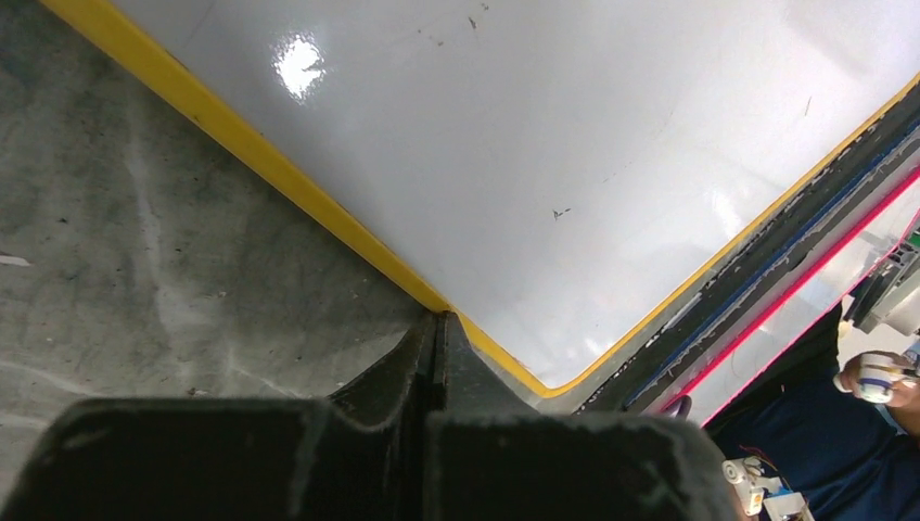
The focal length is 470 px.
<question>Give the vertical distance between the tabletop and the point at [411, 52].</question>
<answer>around 0.000 m</answer>
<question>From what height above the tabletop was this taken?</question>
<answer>around 0.087 m</answer>
